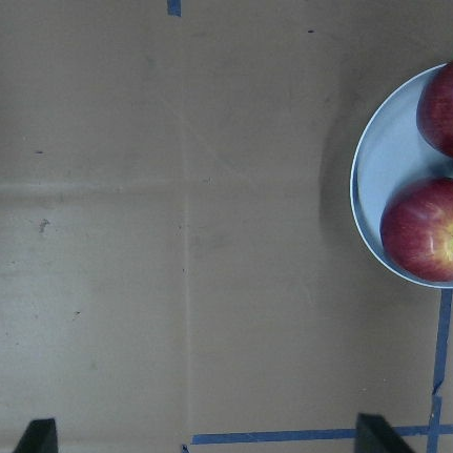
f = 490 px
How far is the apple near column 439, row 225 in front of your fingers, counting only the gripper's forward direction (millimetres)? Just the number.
204
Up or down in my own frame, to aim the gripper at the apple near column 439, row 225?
up
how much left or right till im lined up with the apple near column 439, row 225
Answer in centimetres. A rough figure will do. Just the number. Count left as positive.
-18
